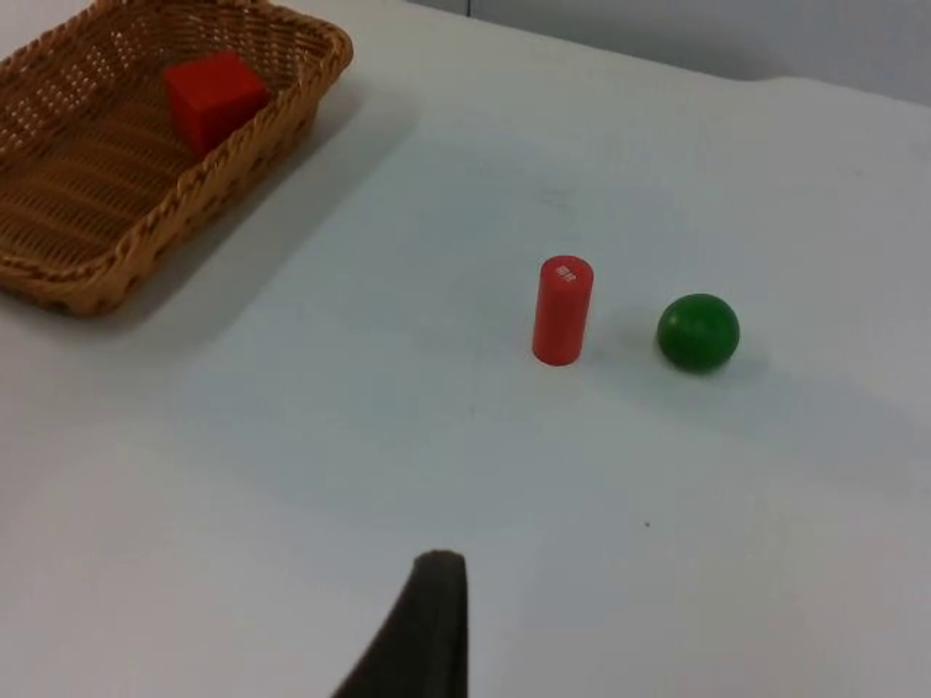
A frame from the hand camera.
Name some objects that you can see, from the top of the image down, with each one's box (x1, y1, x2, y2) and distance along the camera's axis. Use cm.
1. brown wicker basket: [0, 0, 352, 316]; 59.0 cm
2. red cube: [163, 51, 269, 157]; 56.7 cm
3. red cylinder: [532, 256, 594, 366]; 46.8 cm
4. green ball: [656, 294, 740, 372]; 48.5 cm

